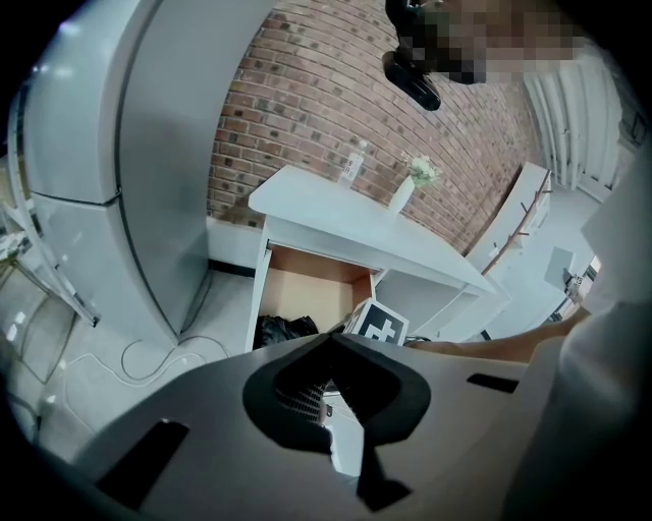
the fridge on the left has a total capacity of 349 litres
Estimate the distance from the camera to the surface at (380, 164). roughly 0.704 m
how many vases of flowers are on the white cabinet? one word One
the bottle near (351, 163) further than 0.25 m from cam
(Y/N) Y
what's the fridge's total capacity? The fridge's total capacity is 349 litres.
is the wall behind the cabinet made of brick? Yes, the wall behind it is brick.
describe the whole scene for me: A wrist or gripper camera looks out over a room with a brick wall, a grey fridge on the left and a white cabinet in the middle. The cabinet has an open compartment with something black inside, and a box with a white cross on it is next to it. White cables run across the pale floor, and a blurred-out area is at the top right.
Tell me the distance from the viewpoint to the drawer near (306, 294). roughly 0.413 m
